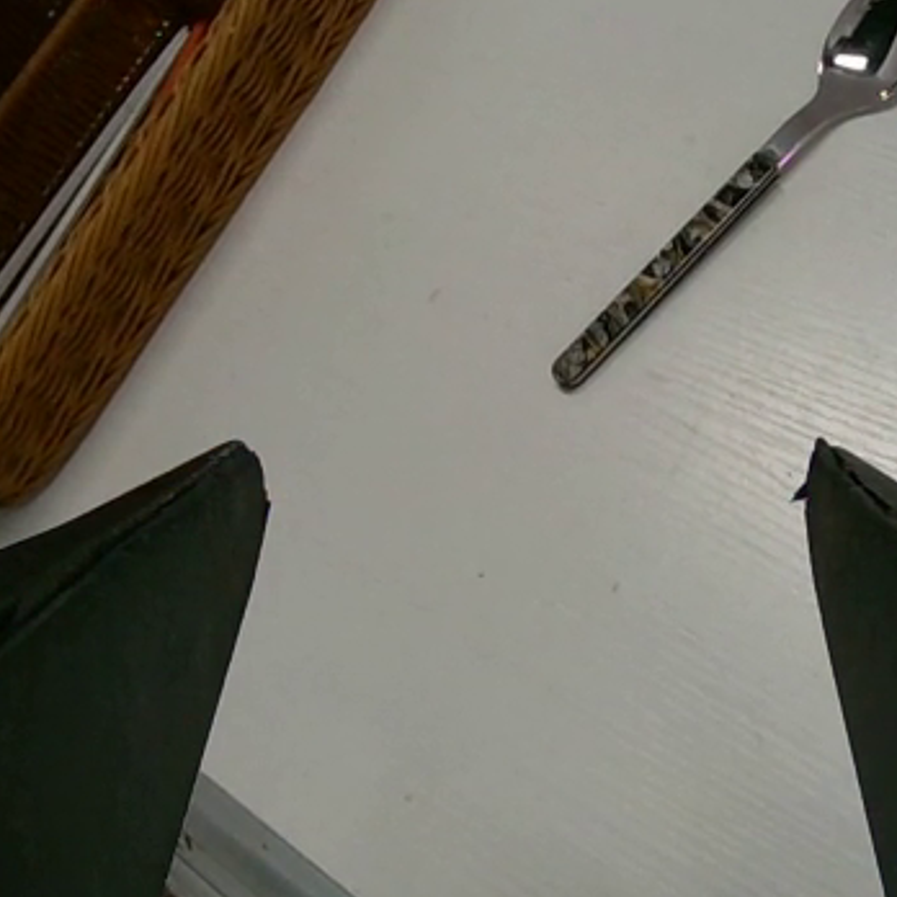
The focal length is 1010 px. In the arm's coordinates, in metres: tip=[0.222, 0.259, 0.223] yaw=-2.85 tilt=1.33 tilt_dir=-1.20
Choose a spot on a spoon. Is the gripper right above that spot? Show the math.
Spoon: at (893, 19)
Where the gripper would land: (759, 659)
Offset right in the picture ~ 0.071 m
Offset up in the picture ~ 0.221 m
Picture right, in the arm's axes = (cos(yaw), sin(yaw)) = (cos(-2.85), sin(-2.85)) = (-0.958, -0.287)
Picture up, in the arm's axes = (-sin(yaw), cos(yaw)) = (0.287, -0.958)
Move = offset right * picture right + offset up * picture up = 0.071 * (-0.958, -0.287) + 0.221 * (0.287, -0.958) = (-0.005, -0.232) m
Target = tip + move = (0.222, 0.259) + (-0.005, -0.232) = (0.217, 0.027) m
Length of the move = sqrt((-0.005)**2 + (-0.232)**2) = 0.232 m
Lined up (within 0.02 m)? 0.232 >= 0.02, so no
